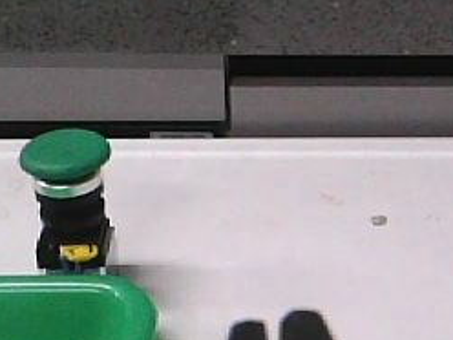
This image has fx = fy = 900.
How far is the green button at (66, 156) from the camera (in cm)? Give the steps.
Physical span: about 3.6 cm
Opposite edges: (20, 161), (107, 152)
Span in the image = sqrt((107 - 20)^2 + (161 - 152)^2) = 87 px
Distance from the camera = focal length * physical span / span in the image = 900 * 3.6 / 87 = 37.2 cm
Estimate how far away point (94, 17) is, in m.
0.515
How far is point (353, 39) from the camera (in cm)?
51.7
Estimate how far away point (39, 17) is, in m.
0.515
